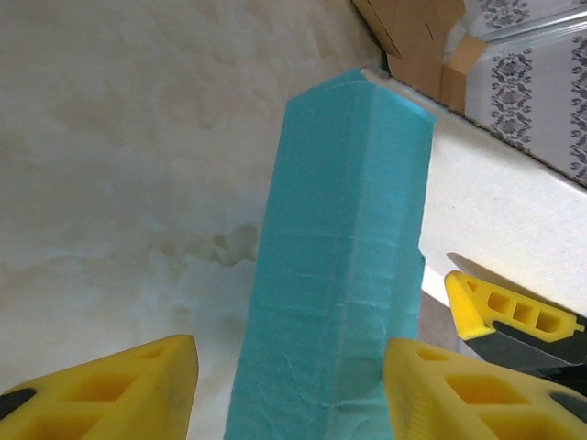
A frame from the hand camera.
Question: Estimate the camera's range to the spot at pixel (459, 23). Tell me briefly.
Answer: About 0.672 m.

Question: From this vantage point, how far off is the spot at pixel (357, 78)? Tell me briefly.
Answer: Approximately 0.107 m.

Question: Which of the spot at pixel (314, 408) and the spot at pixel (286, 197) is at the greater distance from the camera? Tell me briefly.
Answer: Farther: the spot at pixel (286, 197)

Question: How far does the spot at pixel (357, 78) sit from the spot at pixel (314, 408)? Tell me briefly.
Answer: Looks like 0.093 m.

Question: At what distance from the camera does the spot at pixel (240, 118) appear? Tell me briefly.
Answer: About 0.236 m.

